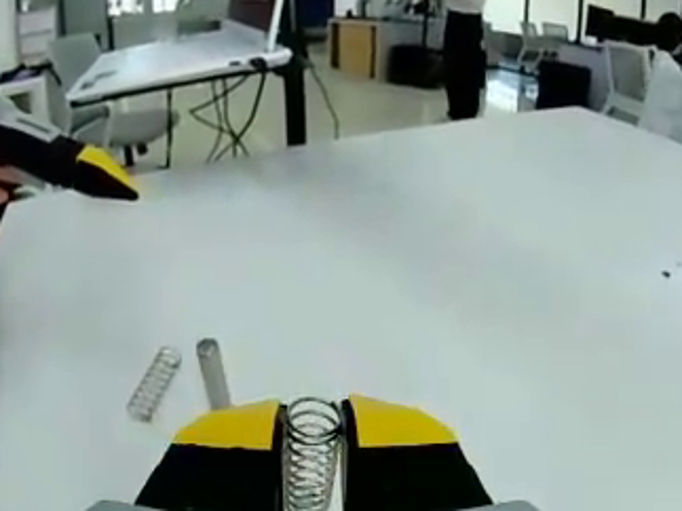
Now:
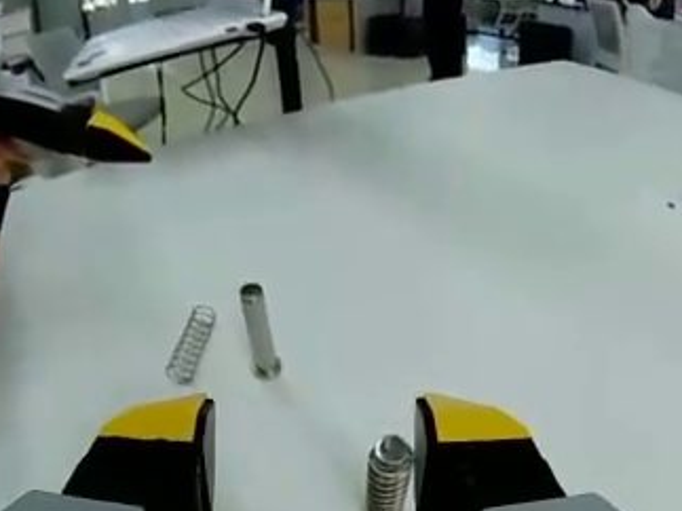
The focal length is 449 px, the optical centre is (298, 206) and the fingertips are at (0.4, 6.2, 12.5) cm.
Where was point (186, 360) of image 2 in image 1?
[147, 398]
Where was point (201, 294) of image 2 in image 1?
[169, 336]
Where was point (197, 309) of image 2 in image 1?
[163, 350]
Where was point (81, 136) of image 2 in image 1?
[71, 169]
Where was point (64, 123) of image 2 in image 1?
[55, 155]
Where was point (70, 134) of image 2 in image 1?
[61, 166]
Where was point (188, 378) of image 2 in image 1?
[146, 416]
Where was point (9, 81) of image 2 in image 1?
[8, 104]
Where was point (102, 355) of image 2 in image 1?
[72, 382]
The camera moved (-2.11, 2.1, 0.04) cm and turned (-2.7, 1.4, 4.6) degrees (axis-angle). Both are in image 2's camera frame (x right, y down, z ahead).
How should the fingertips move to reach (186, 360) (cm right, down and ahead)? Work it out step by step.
Match in image 1: (147, 398)
Lens distortion: too large to triangulate
Depth by eye ~ 24.3 cm
Right of the camera ~ -6.5 cm
Down from the camera ~ 8.9 cm
Offset = (right, down, depth) - fingertips = (-6.5, 8.9, 24.3) - (0.4, 6.2, 12.5) = (-6.9, 2.7, 11.8) cm
Between the fingers? no
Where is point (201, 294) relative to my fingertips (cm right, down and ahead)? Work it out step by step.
Match in image 1: (169, 336)
Lens distortion: too large to triangulate
Depth by eye ~ 30.4 cm
Right of the camera ~ -6.8 cm
Down from the camera ~ 6.2 cm
Offset = (right, down, depth) - fingertips = (-6.8, 6.2, 30.4) - (0.4, 6.2, 12.5) = (-7.2, 0.0, 17.9) cm
Between the fingers? no
